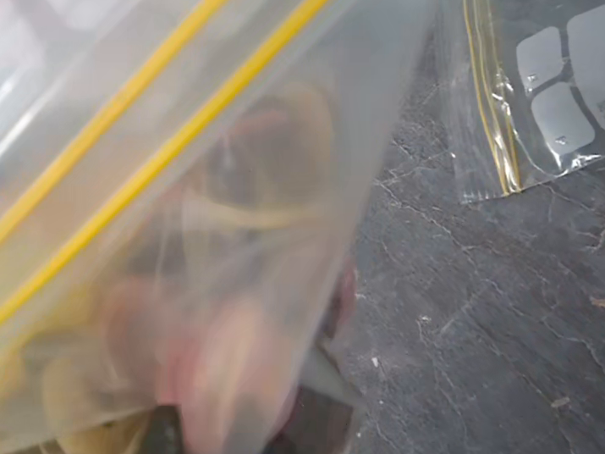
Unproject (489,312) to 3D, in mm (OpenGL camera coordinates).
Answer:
(74, -30, -265)

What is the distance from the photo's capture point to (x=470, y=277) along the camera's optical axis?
0.278 meters

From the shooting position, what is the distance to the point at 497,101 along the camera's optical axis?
29.6cm

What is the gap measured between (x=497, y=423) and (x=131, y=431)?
18.6cm

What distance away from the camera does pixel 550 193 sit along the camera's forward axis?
0.922 ft

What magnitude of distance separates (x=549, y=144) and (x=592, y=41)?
4.4cm

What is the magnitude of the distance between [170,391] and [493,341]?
19.8 cm

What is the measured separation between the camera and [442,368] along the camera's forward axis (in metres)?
0.263

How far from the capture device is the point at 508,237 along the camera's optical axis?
279 millimetres

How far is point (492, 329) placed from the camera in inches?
10.31

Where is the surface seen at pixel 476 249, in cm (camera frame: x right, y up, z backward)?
(7.6, -0.7, -28.4)

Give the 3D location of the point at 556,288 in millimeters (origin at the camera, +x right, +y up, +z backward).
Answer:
(98, -20, -258)

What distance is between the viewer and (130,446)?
0.294 ft

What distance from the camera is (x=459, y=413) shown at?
9.89 inches

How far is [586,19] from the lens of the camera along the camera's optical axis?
0.270 m
